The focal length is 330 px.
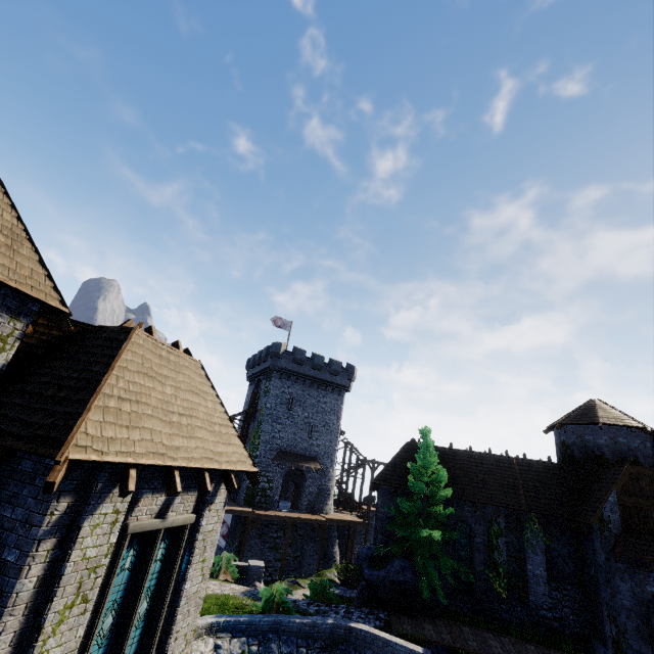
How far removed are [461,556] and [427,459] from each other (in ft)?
21.9

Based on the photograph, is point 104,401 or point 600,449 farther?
point 600,449

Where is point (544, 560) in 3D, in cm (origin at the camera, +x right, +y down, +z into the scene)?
(1273, 1369, 1917)

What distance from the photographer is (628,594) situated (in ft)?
51.6

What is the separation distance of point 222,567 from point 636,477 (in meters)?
23.5

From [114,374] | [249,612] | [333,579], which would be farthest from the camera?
[333,579]

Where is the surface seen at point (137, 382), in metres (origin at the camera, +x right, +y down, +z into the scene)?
(-4.67, 1.37, 8.05)

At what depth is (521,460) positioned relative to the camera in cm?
2288

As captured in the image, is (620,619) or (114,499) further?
(620,619)

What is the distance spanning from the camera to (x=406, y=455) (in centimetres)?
2447

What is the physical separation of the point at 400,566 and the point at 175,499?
49.6 feet

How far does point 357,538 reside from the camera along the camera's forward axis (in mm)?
39406

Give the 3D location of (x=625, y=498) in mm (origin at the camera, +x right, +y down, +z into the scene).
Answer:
(15725, 9005, 17203)

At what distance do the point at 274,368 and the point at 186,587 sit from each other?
2866cm

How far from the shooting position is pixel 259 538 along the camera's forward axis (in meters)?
31.6

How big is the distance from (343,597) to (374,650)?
1108cm

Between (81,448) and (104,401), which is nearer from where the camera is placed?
(81,448)

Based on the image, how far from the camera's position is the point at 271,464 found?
3459 cm

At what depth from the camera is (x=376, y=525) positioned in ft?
73.4

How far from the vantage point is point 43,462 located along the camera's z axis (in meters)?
6.13

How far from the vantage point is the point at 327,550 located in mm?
34062

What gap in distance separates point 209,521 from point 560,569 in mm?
21113

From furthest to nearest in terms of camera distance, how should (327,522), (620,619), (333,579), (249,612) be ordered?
1. (327,522)
2. (333,579)
3. (620,619)
4. (249,612)
